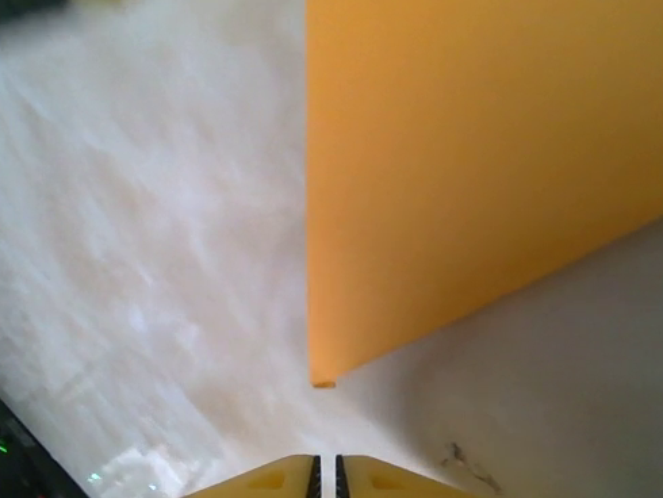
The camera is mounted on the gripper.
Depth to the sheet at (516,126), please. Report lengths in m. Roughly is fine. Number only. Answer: 0.06
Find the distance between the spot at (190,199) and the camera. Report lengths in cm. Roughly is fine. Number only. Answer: 12
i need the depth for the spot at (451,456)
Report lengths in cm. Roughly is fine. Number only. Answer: 9
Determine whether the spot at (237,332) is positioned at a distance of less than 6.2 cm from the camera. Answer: No
